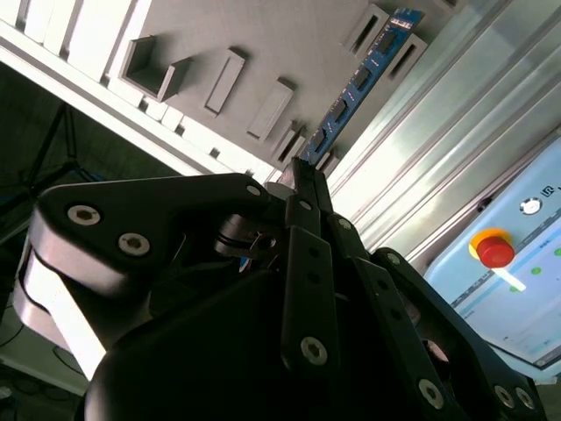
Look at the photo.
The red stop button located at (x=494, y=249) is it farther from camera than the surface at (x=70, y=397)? no
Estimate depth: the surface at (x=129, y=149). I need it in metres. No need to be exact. approximately 1.23 metres
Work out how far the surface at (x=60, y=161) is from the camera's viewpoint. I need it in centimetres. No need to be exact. approximately 123 centimetres
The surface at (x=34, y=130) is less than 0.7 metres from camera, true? no
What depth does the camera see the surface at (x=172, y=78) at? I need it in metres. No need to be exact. approximately 0.27 metres
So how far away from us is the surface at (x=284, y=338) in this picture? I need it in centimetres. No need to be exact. approximately 7 centimetres
